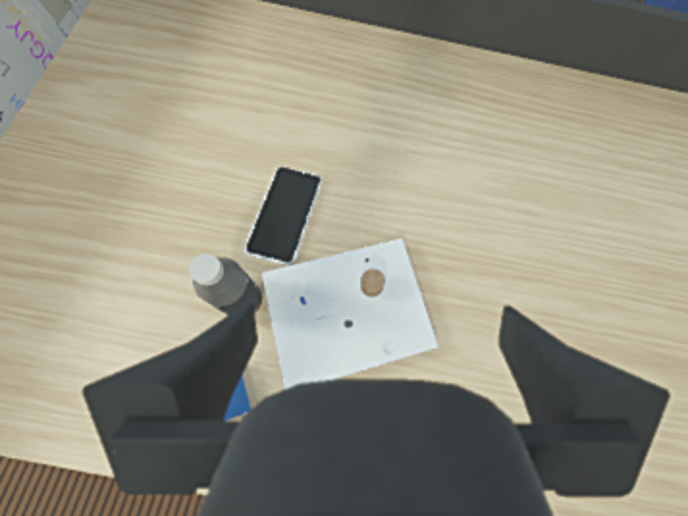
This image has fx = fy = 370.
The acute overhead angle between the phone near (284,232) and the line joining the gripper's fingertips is 77 deg.
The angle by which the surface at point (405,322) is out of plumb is 90 deg.
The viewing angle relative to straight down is 19 deg.
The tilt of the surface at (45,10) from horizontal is 90 deg.
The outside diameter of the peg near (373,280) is 3.3 centimeters.
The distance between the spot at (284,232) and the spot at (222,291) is 16.1 centimeters.
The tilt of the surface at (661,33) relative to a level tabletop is 90 deg.
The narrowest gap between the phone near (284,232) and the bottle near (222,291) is 3.5 centimeters.
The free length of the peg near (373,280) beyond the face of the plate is 2.6 centimeters.
